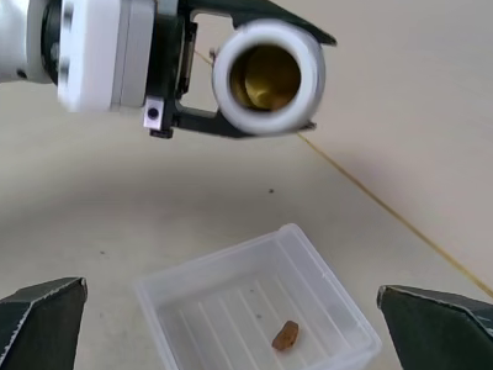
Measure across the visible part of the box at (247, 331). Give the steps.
Physical size ≈ 11.0 cm
Edges: (166, 365), (346, 291)
Apparent size = √((346 − 166)² + (365 − 291)²) = 195 px
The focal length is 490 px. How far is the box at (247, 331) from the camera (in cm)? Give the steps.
Distance = focal length × physical size ÷ apparent size = 490 × 11.0 ÷ 195 = 27.6 cm
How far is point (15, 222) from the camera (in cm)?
35.9
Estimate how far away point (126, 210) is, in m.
0.358
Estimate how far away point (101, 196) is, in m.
0.370
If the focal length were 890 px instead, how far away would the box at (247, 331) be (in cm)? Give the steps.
Distance = focal length × physical size ÷ apparent size = 890 × 11.0 ÷ 195 = 50.2 cm
